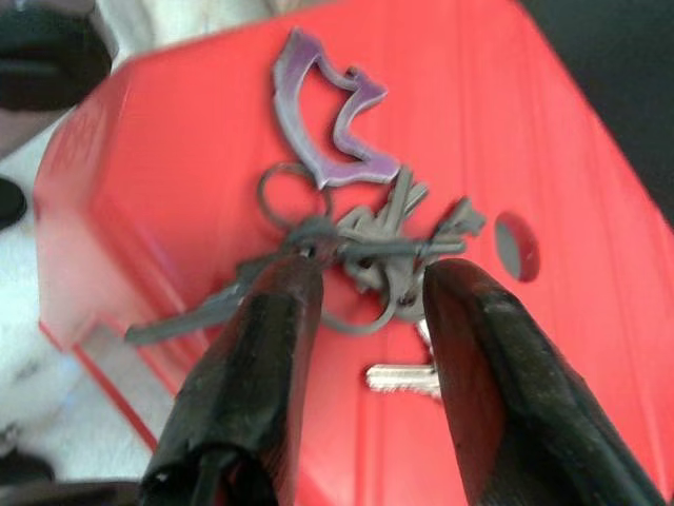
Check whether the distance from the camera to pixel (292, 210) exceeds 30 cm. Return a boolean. False
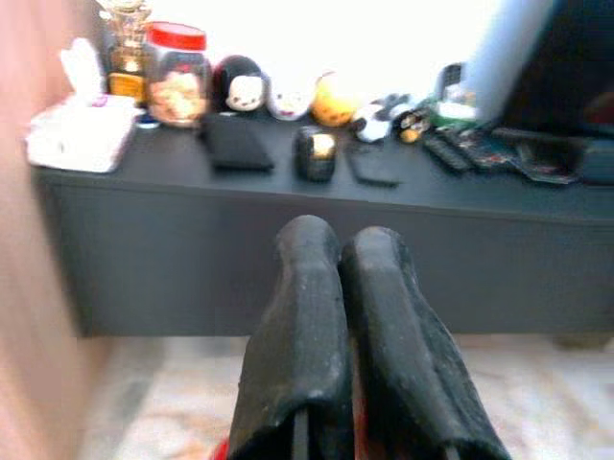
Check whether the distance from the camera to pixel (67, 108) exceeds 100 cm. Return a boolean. False
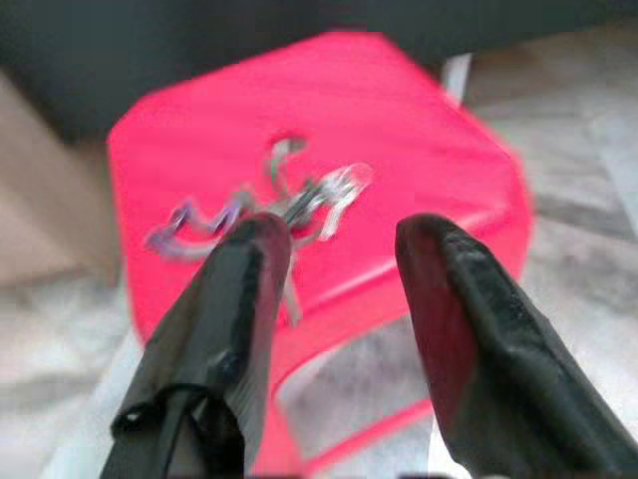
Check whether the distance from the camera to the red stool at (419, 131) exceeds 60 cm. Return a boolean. False
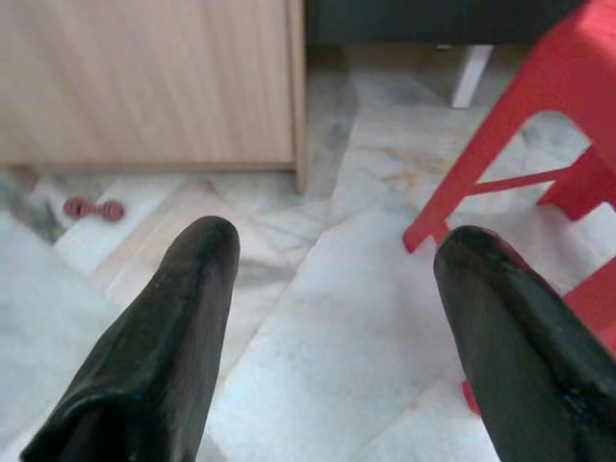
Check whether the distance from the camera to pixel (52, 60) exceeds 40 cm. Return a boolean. True
